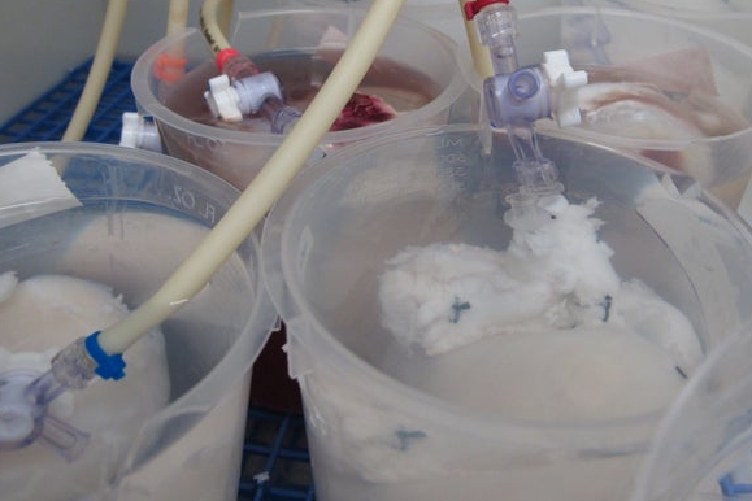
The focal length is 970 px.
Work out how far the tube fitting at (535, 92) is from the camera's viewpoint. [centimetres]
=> From where the picture was taken, the tube fitting at (535, 92) is about 28 cm away.
